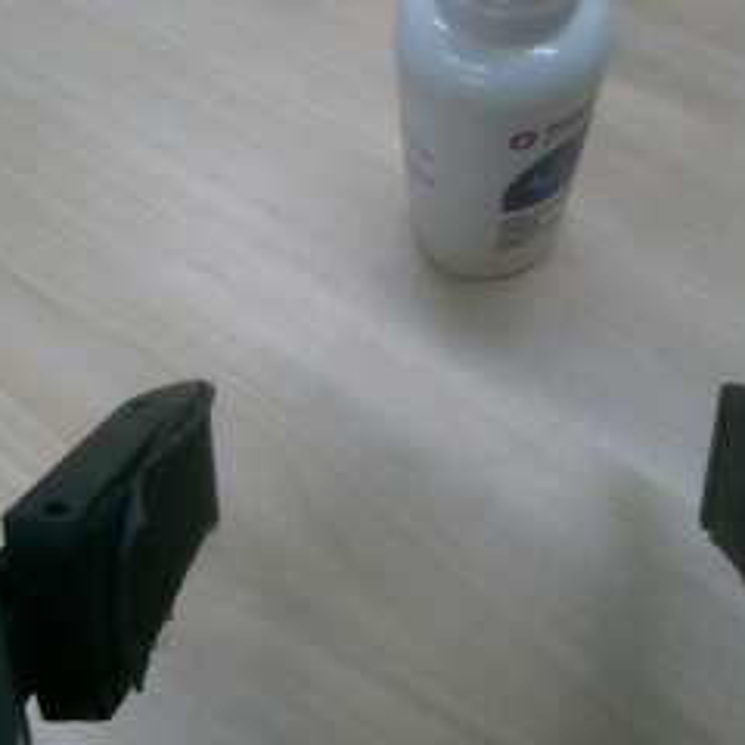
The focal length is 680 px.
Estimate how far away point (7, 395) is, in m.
0.138
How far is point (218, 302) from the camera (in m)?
0.141
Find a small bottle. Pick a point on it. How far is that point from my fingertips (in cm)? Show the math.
Where the fingertips would meet: pixel (449, 411), depth ≈ 11.2 cm
Small bottle: pixel (501, 57), depth ≈ 8.4 cm
Ahead = object depth - fingertip depth = 8.4 - 11.2 = -2.8 cm
Right of the fingertips ≈ 0.4 cm
Down from the fingertips ≈ -4.6 cm
Total distance = √(ahead² + right² + down²) = √((-2.8)² + 0.4² + (-4.6)²) = 5.4 cm
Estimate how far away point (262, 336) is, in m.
0.138
